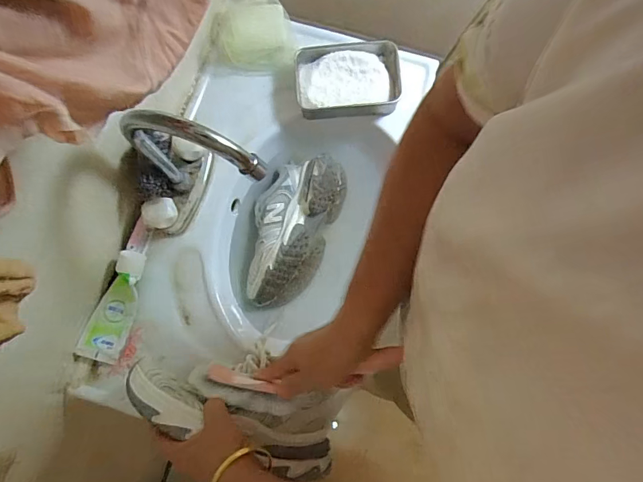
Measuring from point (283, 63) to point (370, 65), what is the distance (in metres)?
0.127

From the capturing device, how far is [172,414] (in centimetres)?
41.7

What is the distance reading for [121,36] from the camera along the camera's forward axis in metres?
0.249

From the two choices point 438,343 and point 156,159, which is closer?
point 438,343

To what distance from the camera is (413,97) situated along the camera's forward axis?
2.000ft

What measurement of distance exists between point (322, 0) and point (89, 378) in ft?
2.484

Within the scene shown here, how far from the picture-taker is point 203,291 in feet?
1.840

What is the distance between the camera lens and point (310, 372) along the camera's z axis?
1.241ft

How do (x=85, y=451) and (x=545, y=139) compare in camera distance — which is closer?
(x=545, y=139)

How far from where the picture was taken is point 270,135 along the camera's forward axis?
1.944 feet

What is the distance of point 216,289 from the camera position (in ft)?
1.876

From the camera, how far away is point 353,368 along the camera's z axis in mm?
379

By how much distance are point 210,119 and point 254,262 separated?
221mm

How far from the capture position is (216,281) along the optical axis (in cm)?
57.6

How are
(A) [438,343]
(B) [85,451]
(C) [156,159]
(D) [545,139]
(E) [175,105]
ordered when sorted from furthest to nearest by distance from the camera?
1. (B) [85,451]
2. (E) [175,105]
3. (C) [156,159]
4. (A) [438,343]
5. (D) [545,139]

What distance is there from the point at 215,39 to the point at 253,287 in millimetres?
374

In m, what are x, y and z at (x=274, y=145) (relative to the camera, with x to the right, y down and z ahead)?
(-0.069, -0.141, 0.602)

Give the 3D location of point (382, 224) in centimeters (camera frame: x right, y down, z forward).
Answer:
(5.3, -1.5, 35.3)

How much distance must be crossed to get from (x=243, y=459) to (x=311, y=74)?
0.486 meters

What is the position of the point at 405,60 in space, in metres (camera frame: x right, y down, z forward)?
(0.125, -0.270, 0.610)

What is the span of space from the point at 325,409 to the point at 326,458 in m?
0.049

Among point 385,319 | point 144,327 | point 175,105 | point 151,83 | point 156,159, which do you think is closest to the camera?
point 151,83

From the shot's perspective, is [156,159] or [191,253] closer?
[156,159]
